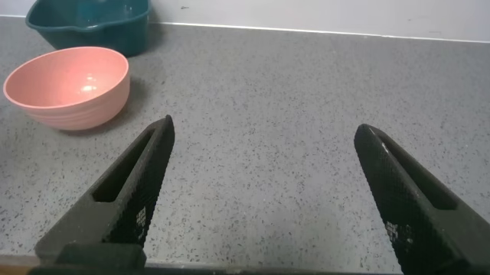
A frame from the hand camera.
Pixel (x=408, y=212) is 7.1 inches above the countertop.
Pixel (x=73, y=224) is 7.3 inches above the countertop.
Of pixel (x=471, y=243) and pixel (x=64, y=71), pixel (x=471, y=243) is higher.
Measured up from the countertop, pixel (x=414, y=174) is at 7.2 inches.
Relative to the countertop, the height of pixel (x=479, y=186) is 0.0 inches.
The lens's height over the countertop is 10.0 inches.
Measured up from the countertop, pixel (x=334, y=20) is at 1.2 inches.
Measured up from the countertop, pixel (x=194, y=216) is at 0.0 inches.
